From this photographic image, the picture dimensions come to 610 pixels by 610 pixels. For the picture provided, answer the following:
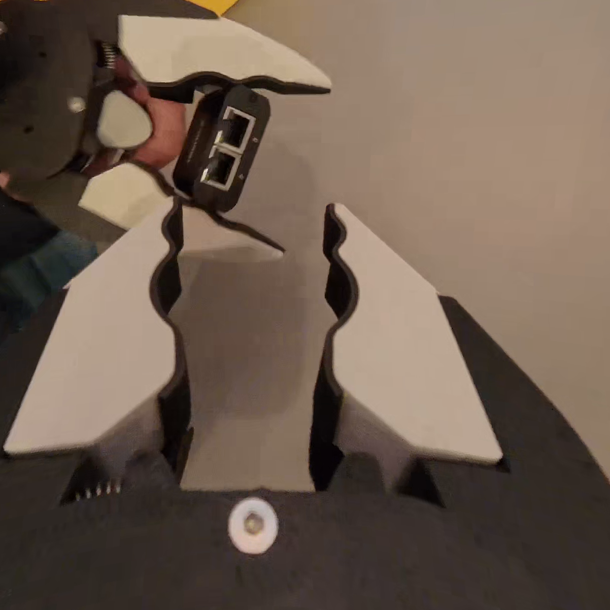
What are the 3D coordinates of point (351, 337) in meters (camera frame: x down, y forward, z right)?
(0.006, 0.085, 0.008)

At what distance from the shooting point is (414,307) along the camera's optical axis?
0.09 metres

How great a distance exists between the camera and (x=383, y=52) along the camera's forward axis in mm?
300

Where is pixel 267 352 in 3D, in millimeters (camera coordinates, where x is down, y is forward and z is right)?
(28, 269, -26)

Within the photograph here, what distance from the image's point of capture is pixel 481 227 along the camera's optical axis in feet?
0.82

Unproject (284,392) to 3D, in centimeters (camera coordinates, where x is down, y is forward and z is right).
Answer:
(5.1, 25.9, -1.5)

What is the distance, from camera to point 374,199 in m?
0.27

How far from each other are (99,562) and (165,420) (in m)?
0.03

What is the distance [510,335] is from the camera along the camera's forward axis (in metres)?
0.23

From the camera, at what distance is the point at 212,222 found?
6.74 inches

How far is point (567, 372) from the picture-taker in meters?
0.22

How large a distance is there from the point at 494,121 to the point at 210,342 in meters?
0.23

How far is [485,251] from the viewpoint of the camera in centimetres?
24.6

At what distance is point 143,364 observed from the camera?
0.07 metres

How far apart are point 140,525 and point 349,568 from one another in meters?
0.03
